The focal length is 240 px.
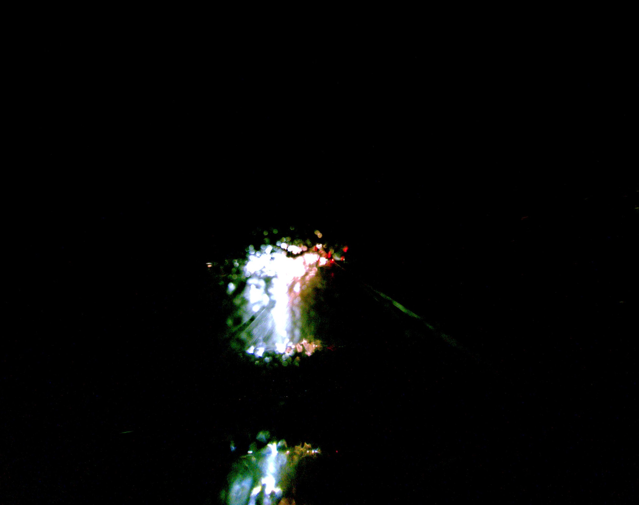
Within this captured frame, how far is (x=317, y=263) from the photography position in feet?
74.2

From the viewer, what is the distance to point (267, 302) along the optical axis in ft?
23.1

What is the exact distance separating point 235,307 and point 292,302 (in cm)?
168

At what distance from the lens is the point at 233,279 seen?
14.3m

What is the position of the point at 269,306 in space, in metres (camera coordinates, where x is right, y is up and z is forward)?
(-1.58, -1.57, 6.86)

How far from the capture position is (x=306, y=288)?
33.5 ft

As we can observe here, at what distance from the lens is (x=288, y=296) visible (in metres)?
8.47

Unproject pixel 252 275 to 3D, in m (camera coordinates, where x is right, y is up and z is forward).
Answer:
(-4.66, -1.54, 15.56)

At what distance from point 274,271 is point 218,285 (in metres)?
4.92

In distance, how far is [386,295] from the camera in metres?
8.06

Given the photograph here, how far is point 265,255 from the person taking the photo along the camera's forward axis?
51.8 ft

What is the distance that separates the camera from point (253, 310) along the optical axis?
21.5ft

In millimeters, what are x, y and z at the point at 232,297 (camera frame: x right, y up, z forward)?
(-3174, -1580, 8273)

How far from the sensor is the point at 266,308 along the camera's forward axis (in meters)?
6.56
